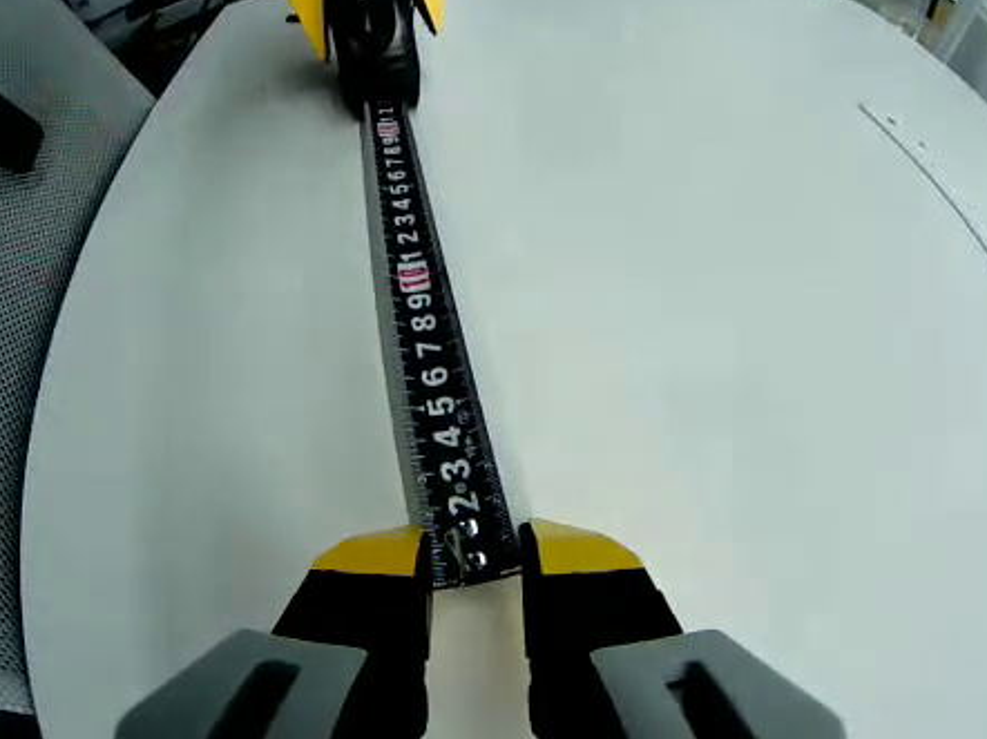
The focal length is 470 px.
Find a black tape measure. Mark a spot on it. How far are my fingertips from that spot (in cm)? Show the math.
Where the fingertips would meet: pixel (479, 523), depth ≈ 12.5 cm
Black tape measure: pixel (443, 447), depth ≈ 13.2 cm
Ahead = object depth - fingertip depth = 13.2 - 12.5 = 0.7 cm
Right of the fingertips ≈ -1.0 cm
Down from the fingertips ≈ -2.1 cm
Straight-line distance = √(ahead² + right² + down²) = √(0.7² + (-1.0)² + (-2.1)²) = 2.4 cm
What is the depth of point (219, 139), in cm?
25.7
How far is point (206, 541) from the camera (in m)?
0.124
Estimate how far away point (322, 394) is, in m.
0.154
